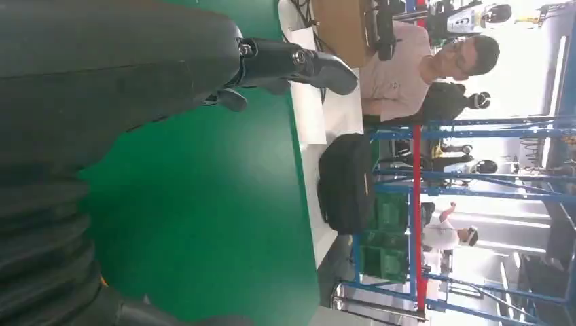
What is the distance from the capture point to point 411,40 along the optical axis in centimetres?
129.8

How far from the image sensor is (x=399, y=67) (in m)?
1.335

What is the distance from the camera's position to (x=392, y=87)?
4.526 ft

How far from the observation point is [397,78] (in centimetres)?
135.4
